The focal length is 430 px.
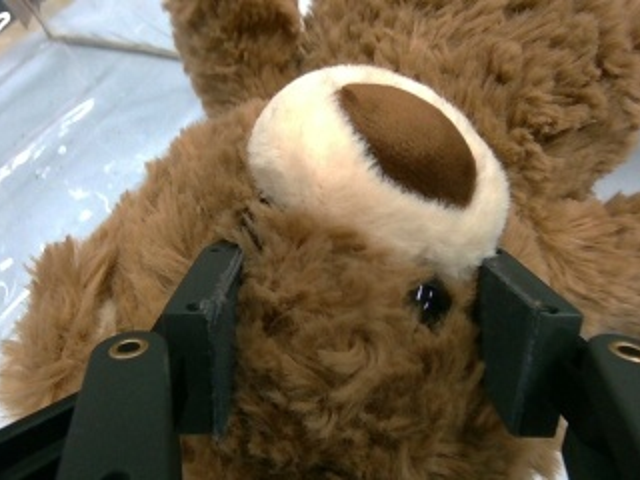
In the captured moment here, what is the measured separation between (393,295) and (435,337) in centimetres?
1.2

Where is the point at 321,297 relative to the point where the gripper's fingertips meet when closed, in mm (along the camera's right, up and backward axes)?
(-8, -5, 25)

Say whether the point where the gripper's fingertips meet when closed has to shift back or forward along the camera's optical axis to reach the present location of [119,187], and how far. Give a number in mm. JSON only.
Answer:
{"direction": "forward", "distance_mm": 138}

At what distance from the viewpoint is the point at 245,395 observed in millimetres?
85

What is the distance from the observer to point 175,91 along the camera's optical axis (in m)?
0.302

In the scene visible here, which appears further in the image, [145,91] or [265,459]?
[145,91]

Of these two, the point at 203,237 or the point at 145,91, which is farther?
the point at 145,91

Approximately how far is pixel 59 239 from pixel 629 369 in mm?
253

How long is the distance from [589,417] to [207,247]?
0.077 meters

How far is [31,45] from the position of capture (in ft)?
1.189

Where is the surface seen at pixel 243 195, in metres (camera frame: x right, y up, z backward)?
(-0.018, 0.011, -0.101)

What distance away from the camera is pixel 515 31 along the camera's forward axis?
5.82 inches

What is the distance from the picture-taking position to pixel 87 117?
29.4 cm

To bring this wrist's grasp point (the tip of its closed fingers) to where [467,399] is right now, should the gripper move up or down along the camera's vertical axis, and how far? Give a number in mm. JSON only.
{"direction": "down", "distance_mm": 25}

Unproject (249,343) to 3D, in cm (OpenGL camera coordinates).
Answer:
(-1.4, -2.1, -8.7)

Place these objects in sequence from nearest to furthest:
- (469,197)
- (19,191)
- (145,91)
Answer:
(469,197) → (19,191) → (145,91)

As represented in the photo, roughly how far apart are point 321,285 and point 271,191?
2.4 centimetres

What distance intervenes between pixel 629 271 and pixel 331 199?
9.0 centimetres

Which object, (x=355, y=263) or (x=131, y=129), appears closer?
(x=355, y=263)

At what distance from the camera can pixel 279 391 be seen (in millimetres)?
84

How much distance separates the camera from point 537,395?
0.074 meters

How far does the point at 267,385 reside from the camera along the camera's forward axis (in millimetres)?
85

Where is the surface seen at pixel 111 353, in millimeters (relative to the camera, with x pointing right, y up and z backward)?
(-32, -17, -66)

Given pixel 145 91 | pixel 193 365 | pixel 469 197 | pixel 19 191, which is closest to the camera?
pixel 193 365

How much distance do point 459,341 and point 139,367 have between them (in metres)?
0.061

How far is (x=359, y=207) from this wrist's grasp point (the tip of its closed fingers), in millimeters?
26

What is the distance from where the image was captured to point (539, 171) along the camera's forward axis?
5.51 inches
